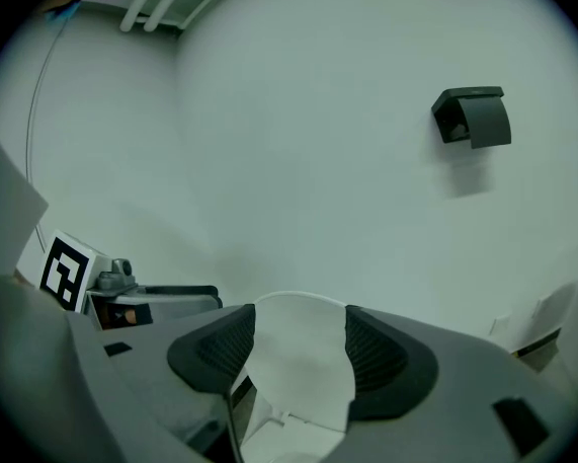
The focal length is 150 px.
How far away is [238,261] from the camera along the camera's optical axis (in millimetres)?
718

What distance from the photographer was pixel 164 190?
0.629 m

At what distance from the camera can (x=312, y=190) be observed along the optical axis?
1.448 ft

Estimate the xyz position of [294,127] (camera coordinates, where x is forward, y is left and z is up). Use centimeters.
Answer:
(40.7, -1.2, 31.6)

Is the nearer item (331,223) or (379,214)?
(379,214)

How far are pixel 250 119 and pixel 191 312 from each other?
594 millimetres

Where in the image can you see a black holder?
(474, 118)

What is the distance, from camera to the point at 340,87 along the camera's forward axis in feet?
1.009

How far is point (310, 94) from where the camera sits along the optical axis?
1.152 feet

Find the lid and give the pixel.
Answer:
[301, 377]

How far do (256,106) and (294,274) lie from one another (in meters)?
0.626

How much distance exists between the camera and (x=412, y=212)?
12.66 inches

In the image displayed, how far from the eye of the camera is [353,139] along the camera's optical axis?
34.2cm

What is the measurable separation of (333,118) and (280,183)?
0.253 meters

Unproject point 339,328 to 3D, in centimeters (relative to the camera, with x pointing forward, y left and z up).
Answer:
(52.9, -19.6, -38.7)

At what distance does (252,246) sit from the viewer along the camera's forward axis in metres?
0.635

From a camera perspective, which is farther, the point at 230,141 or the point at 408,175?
the point at 230,141

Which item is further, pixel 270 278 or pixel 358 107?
pixel 270 278

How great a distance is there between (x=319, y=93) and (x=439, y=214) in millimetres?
465
